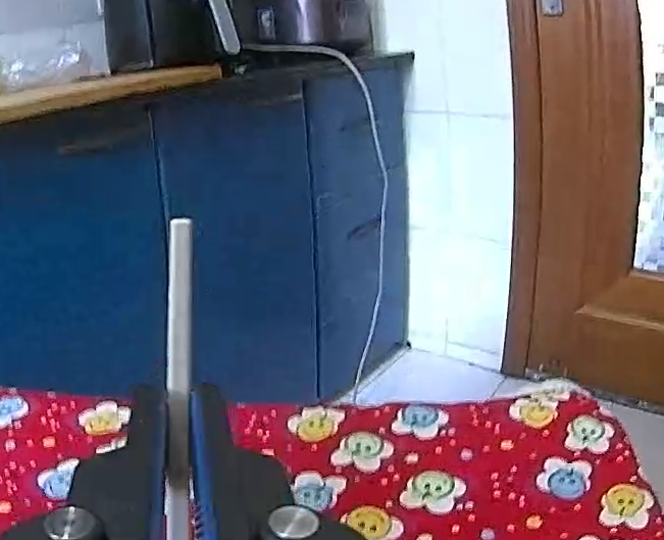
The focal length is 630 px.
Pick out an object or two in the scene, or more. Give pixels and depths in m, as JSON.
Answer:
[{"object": "soft red cloth", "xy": [477, 483], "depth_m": 0.370}]

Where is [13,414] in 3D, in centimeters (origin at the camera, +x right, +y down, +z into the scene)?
(-24.3, 11.8, 43.5)

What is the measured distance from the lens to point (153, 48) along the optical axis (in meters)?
1.09

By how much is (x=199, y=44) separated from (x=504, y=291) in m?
0.93

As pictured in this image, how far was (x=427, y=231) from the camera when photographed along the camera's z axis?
5.248 ft

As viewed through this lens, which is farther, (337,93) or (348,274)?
(348,274)

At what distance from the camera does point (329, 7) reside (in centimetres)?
130.8

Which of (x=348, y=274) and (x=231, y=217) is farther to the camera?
(x=348, y=274)

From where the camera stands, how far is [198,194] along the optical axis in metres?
1.00

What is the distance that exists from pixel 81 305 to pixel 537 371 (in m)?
1.14

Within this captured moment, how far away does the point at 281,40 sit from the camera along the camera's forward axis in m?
1.33

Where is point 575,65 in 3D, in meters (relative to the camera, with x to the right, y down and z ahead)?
(0.549, -0.421, 1.239)

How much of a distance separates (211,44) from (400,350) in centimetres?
97.2

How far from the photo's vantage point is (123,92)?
80.8 centimetres

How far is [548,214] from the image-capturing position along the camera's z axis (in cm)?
139.4

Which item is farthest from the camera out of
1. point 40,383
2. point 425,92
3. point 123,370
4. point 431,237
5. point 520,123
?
point 431,237

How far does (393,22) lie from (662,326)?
95.3 centimetres

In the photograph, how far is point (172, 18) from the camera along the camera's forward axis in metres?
1.10
